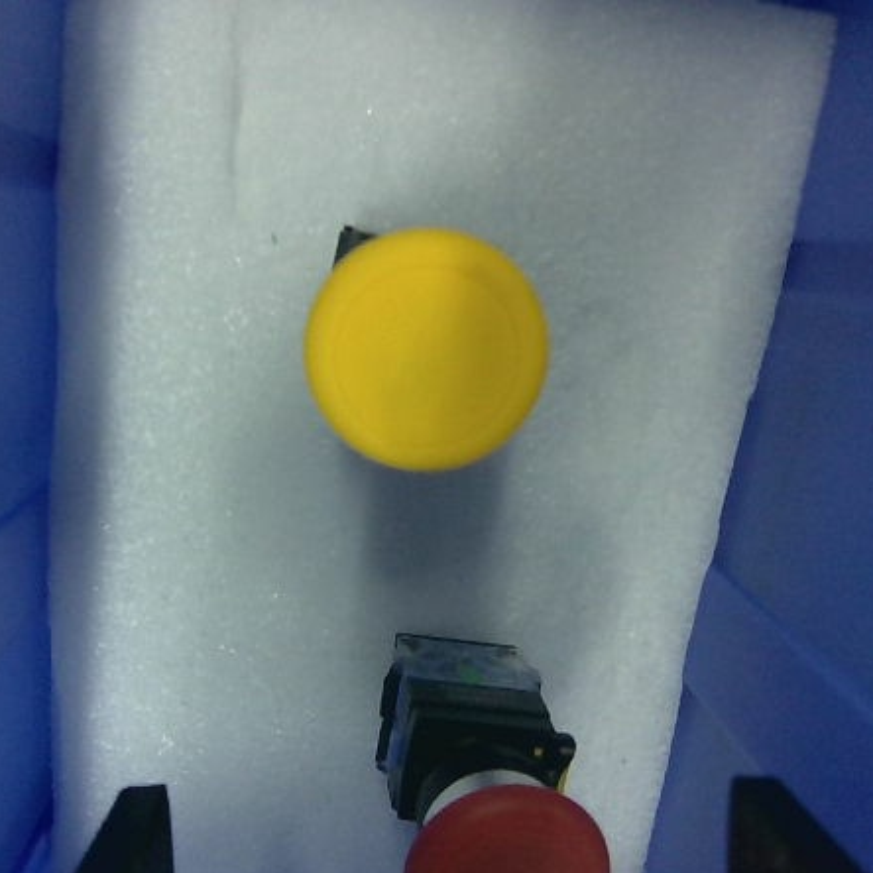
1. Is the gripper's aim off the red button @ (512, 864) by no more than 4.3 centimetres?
Yes
